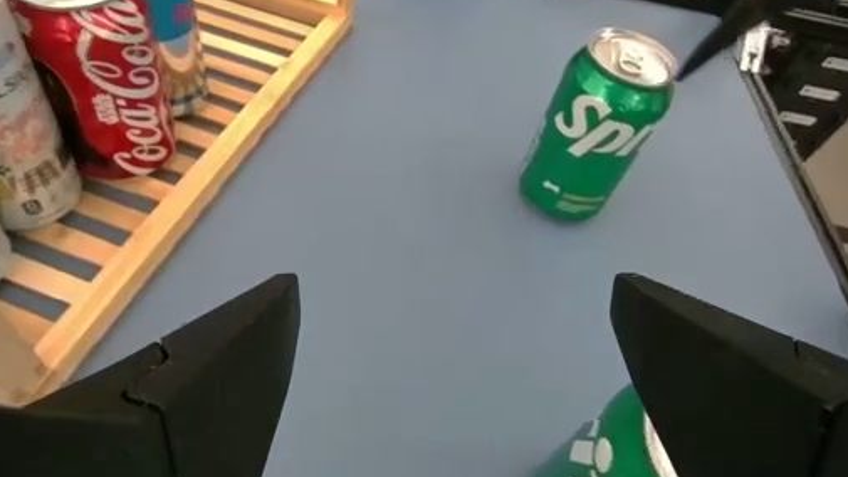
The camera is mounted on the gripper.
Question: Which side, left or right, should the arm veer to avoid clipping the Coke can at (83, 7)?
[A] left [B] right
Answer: B

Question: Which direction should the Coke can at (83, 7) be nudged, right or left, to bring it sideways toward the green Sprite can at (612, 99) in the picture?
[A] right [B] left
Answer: A

